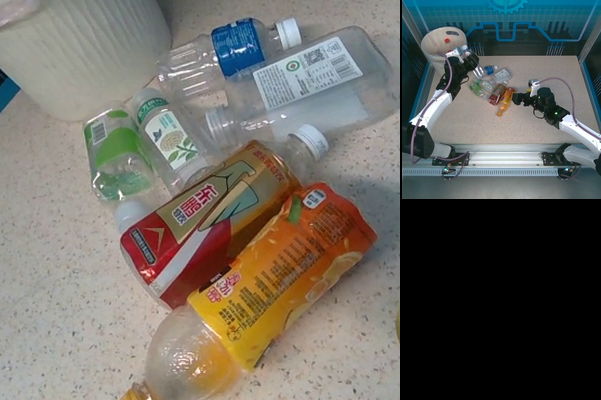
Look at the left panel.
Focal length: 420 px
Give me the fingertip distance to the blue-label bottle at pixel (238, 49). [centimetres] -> Approx. 37.9 centimetres
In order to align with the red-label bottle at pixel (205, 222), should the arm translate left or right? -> Right
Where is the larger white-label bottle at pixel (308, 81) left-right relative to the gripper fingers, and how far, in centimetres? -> Right 11.1 centimetres
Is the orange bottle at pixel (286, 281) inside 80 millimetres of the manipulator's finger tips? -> No
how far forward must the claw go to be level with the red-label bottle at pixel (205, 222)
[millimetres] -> Approx. 185 millimetres
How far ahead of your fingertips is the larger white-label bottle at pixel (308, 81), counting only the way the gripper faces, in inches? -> Approx. 11.5 inches
